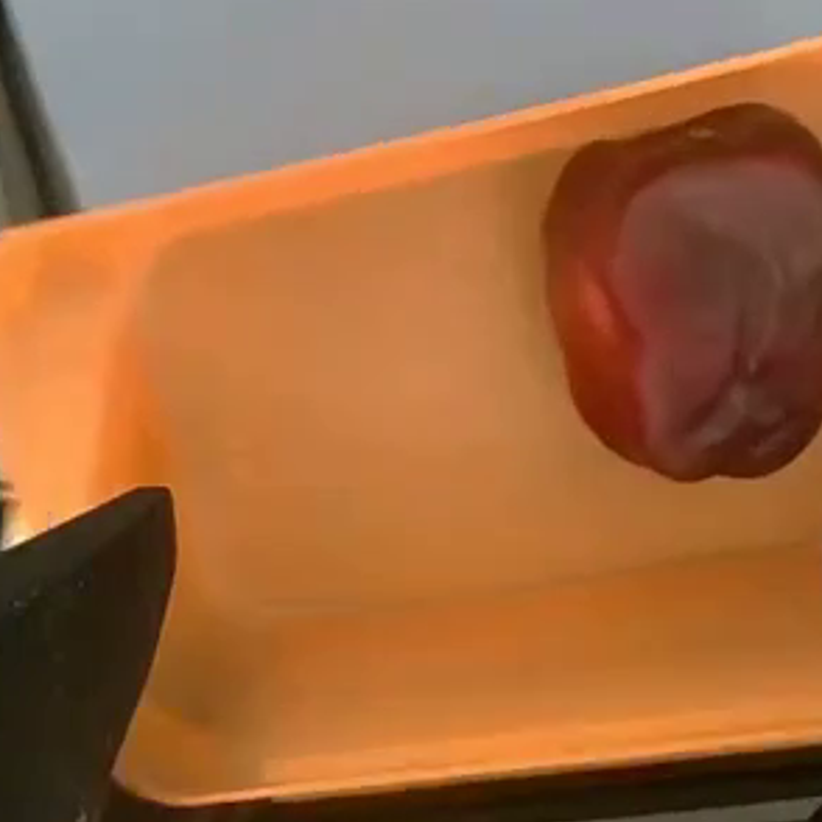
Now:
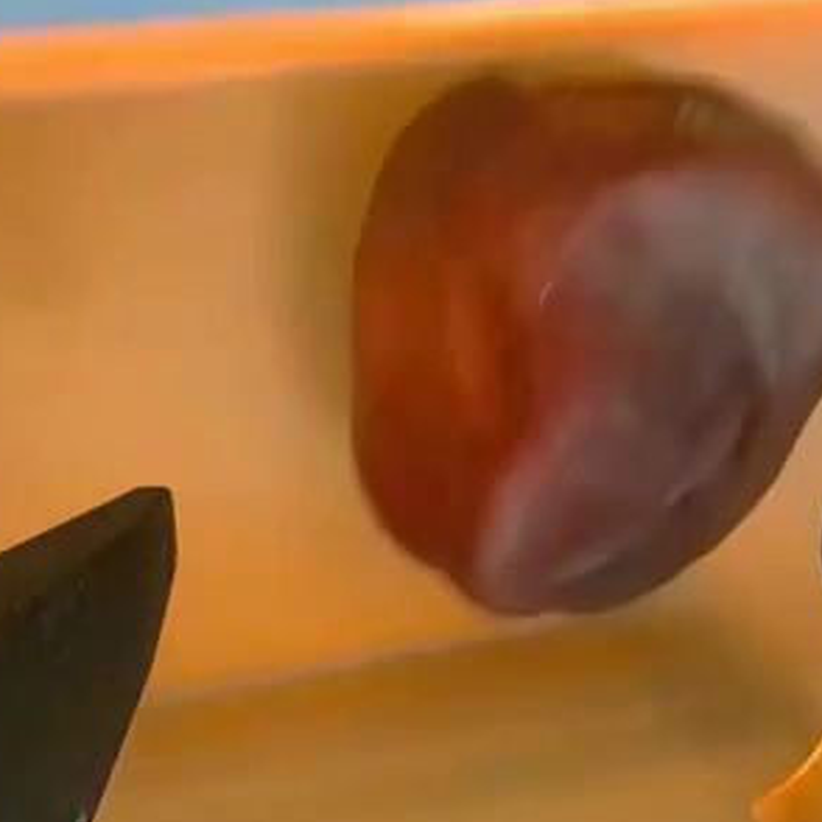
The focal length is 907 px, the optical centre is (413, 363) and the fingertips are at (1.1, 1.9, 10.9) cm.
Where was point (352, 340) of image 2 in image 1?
[553, 325]
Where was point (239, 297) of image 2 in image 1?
[488, 304]
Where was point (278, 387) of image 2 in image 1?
[520, 361]
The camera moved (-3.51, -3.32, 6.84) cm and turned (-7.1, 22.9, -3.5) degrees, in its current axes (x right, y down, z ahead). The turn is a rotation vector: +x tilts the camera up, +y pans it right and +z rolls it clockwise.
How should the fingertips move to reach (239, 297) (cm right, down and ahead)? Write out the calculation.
Same point in image 1: (488, 304)
Lens distortion: small
With the camera's turn undone = (488, 304) rotated by (7.1, -22.9, 3.5) degrees = (121, 176)
Disparity in y = 176 - 297 = -121 px
Pixels from centre = 176 - 363 = -187 px
Depth = (focal length * move down - pixels from centre * move ahead) / disparity = (907 * (-3.32) - (-187) * 6.84) / (-121) = (-3011.24 - (-1279.08)) / (-121) = -1732.16 / (-121) = 14.3 cm
Right of the camera = (x - centre x) * depth / focal length = (239 - 413) * 14.3 / 907 = -2.7 cm
Down from the camera = (y - centre y) * depth / focal length = (297 - 363) * 14.3 / 907 = -1.0 cm
Offset = (right, down, depth) - fingertips = (-2.7, -1.0, 14.3) - (1.1, 1.9, 10.9) = (-3.8, -2.9, 3.4) cm
Would the fingertips close on that exact spot? no
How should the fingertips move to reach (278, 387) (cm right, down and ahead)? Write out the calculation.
Same point in image 1: (520, 361)
Lens distortion: small
With the camera's turn undone = (520, 361) rotated by (7.1, -22.9, 3.5) degrees = (153, 240)
Disparity in y = 240 - 387 = -147 px
Pixels from centre = 240 - 363 = -123 px
Depth = (focal length * move down - pixels from centre * move ahead) / disparity = (907 * (-3.32) - (-123) * 6.84) / (-147) = (-3011.24 - (-841.32)) / (-147) = -2169.92 / (-147) = 14.8 cm
Right of the camera = (x - centre x) * depth / focal length = (278 - 413) * 14.8 / 907 = -2.2 cm
Down from the camera = (y - centre y) * depth / focal length = (387 - 363) * 14.8 / 907 = 0.4 cm
Offset = (right, down, depth) - fingertips = (-2.2, 0.4, 14.8) - (1.1, 1.9, 10.9) = (-3.3, -1.5, 3.9) cm
Would the fingertips close on that exact spot? no
